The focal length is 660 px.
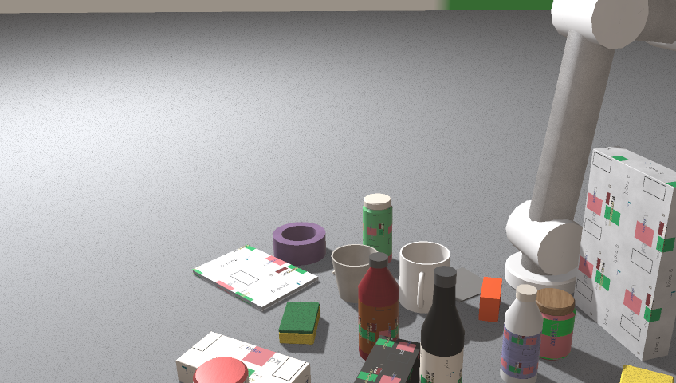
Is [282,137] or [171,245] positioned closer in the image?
[171,245]

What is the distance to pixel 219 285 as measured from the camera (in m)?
1.301

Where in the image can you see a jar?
(378, 223)

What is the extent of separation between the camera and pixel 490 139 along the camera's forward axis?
2.145 meters

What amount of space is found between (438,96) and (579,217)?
1213mm

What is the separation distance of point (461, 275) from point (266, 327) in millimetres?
411

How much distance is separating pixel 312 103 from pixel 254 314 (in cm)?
152.7

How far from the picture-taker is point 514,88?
2.782m

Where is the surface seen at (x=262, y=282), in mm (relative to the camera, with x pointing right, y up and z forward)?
(-149, -179, 1303)

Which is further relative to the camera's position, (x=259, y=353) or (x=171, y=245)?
(x=171, y=245)

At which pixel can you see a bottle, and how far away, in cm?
(377, 304), 102.7 cm

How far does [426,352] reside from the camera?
90.6 cm

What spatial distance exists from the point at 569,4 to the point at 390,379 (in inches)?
27.09

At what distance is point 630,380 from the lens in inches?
38.20

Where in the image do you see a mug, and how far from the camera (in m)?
(420, 274), 1.161 m

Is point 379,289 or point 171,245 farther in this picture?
point 171,245

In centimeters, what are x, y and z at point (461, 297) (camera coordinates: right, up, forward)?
(23.4, -20.1, 124.8)

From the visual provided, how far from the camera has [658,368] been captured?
3.422 feet

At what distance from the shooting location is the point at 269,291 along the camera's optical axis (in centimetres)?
126.8

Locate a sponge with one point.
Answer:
(299,323)

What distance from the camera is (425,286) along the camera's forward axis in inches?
46.56
